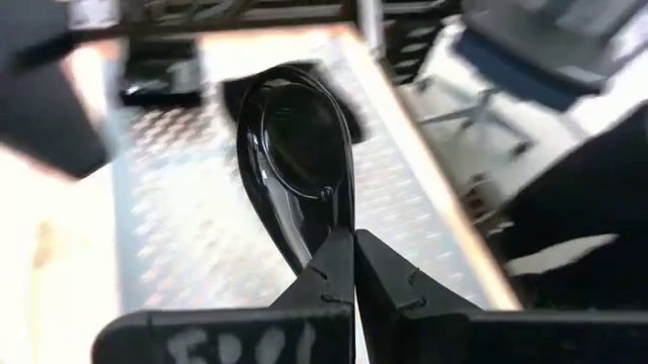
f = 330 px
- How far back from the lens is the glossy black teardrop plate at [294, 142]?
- ~5.2 inches
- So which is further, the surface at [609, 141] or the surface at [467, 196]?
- the surface at [609, 141]
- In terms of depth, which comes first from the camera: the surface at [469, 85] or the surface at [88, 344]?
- the surface at [88, 344]
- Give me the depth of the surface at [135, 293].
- ~7.5 inches
